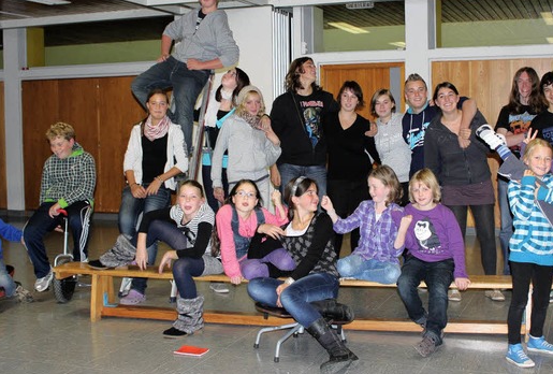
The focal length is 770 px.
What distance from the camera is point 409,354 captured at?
4.66 metres

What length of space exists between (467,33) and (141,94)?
5.24 m

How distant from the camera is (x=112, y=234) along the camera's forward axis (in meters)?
10.3

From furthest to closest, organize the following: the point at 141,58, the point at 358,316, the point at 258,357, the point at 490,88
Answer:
the point at 141,58 > the point at 490,88 > the point at 358,316 > the point at 258,357

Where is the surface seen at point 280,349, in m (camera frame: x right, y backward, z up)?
(0.03, -4.86, -1.02)

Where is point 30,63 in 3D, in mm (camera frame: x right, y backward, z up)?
(-3920, -12282, 1961)

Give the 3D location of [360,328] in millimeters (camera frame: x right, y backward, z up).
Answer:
(561, -5154, -946)

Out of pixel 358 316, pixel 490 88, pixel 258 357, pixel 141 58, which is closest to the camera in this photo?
pixel 258 357

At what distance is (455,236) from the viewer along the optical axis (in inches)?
192

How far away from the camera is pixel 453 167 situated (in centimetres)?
573

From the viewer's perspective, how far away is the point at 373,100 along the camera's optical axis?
20.2 ft

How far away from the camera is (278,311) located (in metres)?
4.75

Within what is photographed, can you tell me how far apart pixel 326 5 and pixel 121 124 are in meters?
3.63

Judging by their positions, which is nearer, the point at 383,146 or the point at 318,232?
the point at 318,232

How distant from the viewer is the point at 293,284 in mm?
4644

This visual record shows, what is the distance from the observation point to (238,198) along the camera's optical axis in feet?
17.0

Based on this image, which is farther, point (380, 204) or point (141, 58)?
point (141, 58)

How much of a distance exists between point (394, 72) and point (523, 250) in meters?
5.83

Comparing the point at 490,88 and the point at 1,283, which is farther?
the point at 490,88

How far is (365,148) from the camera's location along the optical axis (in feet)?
20.6

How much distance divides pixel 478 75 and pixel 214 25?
481cm

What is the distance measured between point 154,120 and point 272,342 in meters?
2.10

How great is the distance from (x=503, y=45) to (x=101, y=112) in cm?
600
